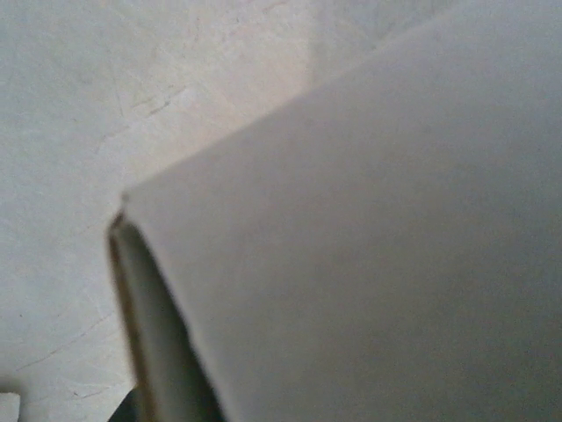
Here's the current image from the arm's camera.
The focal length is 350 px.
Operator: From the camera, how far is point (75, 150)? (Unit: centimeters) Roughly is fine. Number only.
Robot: 12
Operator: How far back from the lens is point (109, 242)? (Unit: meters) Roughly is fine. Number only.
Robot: 0.13
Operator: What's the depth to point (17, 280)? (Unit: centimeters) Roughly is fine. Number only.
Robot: 13
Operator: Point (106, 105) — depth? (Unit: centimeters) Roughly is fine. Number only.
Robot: 12
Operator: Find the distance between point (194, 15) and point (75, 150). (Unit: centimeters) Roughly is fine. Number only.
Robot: 6
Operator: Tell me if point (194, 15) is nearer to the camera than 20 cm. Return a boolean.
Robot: True
